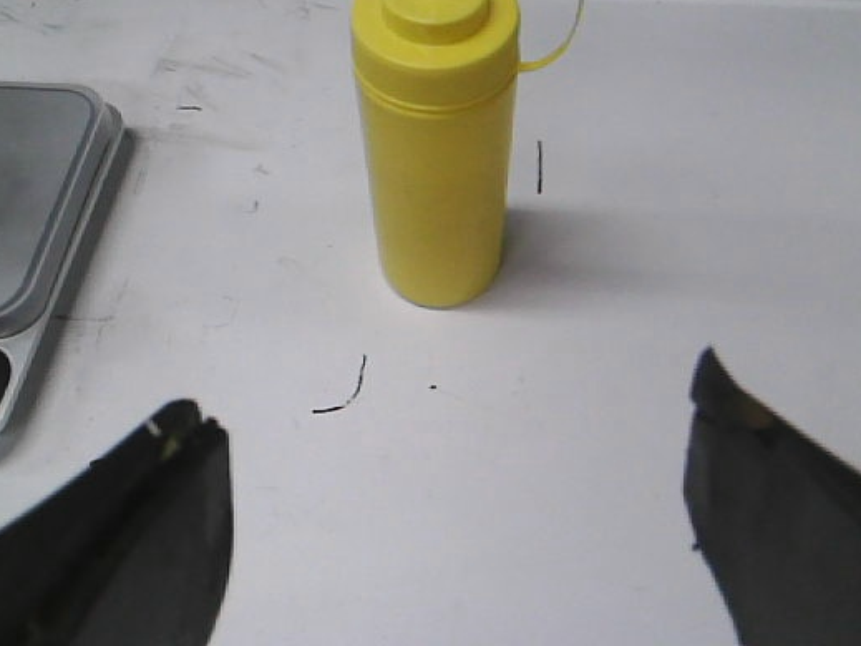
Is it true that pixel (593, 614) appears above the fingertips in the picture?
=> Nope.
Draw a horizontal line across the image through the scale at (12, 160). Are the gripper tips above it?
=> Nope.
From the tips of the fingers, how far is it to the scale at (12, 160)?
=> 372 mm.
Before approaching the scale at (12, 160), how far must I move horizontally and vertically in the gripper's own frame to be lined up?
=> Left by 217 mm, down by 42 mm.
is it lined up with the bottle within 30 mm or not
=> Nope.
